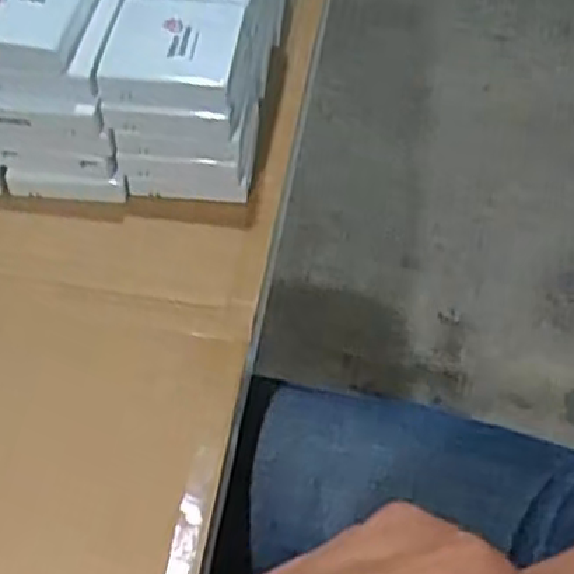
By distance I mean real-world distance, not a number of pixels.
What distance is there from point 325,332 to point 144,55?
2.945 ft

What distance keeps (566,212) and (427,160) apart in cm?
26.4

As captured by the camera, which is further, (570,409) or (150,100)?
(570,409)

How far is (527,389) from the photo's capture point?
1423 millimetres

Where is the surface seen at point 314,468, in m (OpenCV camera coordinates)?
(0.016, 0.110, 0.555)

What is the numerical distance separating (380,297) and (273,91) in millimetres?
834

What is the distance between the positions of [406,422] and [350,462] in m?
0.050

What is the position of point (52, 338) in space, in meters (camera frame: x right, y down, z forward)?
(-0.152, 0.033, 0.580)

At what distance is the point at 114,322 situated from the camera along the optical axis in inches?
22.93

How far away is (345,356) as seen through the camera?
1409mm

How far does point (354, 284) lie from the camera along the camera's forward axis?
4.863 ft

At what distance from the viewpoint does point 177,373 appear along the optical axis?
0.565 meters

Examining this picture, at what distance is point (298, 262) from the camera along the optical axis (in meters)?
1.456

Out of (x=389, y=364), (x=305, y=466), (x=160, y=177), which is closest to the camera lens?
(x=305, y=466)

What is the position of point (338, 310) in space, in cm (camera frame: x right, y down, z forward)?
(8.1, 3.7, 144.8)

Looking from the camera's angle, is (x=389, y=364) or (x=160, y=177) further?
(x=389, y=364)

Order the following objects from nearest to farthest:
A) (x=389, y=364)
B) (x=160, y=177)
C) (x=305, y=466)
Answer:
(x=305, y=466)
(x=160, y=177)
(x=389, y=364)

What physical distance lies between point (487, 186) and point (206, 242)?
105.0 centimetres

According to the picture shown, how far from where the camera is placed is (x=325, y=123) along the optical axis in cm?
155.9

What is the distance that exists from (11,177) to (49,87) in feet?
0.282

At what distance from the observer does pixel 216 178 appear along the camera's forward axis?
0.613 m

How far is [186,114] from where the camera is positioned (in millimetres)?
565
